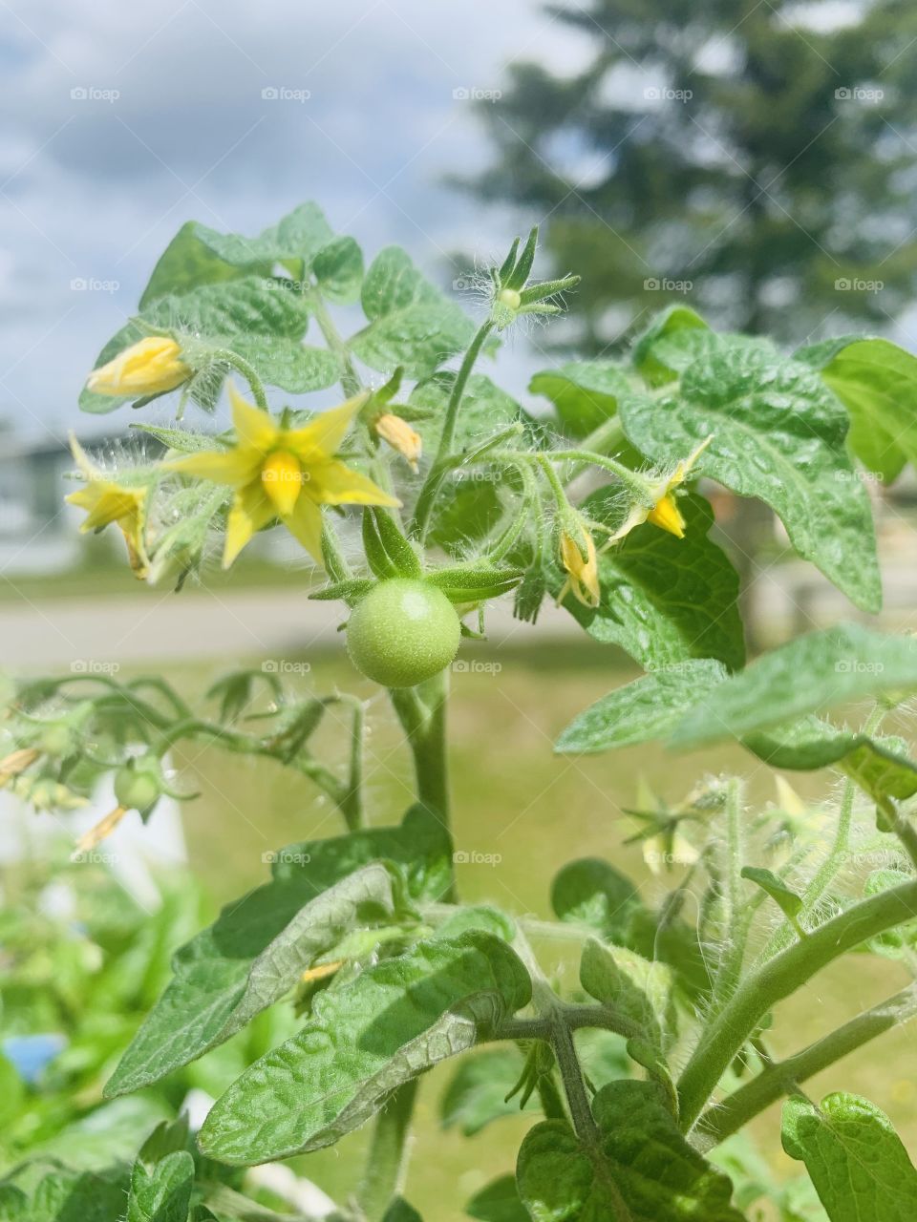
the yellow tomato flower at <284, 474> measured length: 2.3 cm
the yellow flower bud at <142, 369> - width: 0.6 cm
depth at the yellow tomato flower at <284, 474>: 16.2 cm
